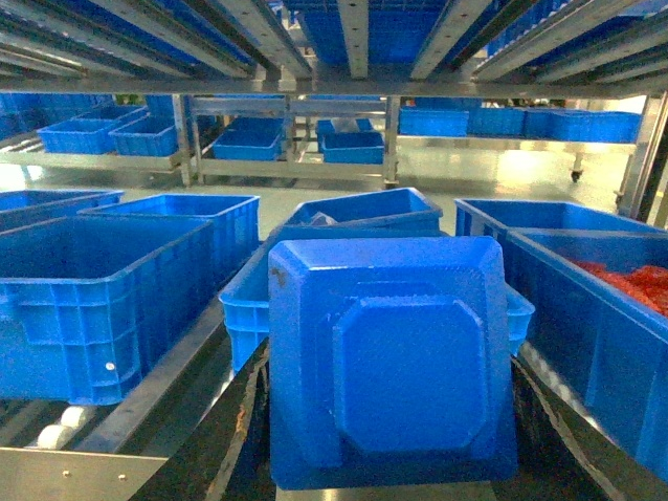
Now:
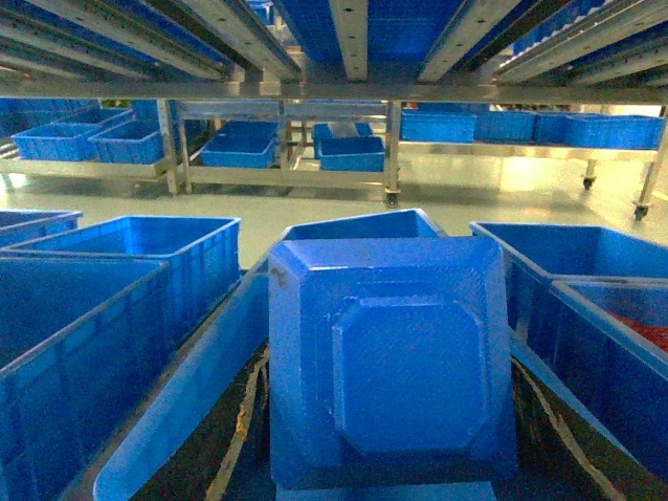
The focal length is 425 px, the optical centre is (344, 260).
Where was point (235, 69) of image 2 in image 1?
[257, 68]
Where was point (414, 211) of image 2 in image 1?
[407, 189]
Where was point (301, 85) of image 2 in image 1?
[312, 83]
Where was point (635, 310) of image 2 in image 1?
[573, 254]
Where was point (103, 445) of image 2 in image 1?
[177, 341]
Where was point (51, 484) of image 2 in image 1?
[154, 352]
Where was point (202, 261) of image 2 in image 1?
[233, 226]
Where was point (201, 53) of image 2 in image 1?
[231, 54]
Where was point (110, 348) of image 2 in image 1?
[180, 273]
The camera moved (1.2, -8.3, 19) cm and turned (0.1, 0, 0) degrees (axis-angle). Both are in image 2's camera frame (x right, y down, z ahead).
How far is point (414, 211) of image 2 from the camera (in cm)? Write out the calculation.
In image 1: (407, 189)
Lens distortion: small
Corrected for the turn = (407, 189) rotated by (-0.1, 0, 0) degrees = (407, 190)
Shift in y = 190 - 211 = -21 px
Pixels from centre = 190 - 260 = -70 px
Depth = (focal length * move down - pixels from centre * move ahead) / shift = (425 * (-8.3) - (-70) * 19) / (-21) = (-3527.5 - (-1330)) / (-21) = -2197.5 / (-21) = 104.6 cm
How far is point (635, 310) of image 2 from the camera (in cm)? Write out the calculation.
In image 1: (573, 254)
Lens distortion: small
Corrected for the turn = (573, 254) rotated by (-0.1, 0, 0) degrees = (573, 255)
Shift in x = 573 - 635 = -62 px
Pixels from centre = 573 - 344 = 229 px
Depth = (focal length * move right - pixels from centre * move ahead) / shift = (425 * 1.2 - 229 * 19) / (-62) = (510 - 4351) / (-62) = -3841 / (-62) = 62.0 cm
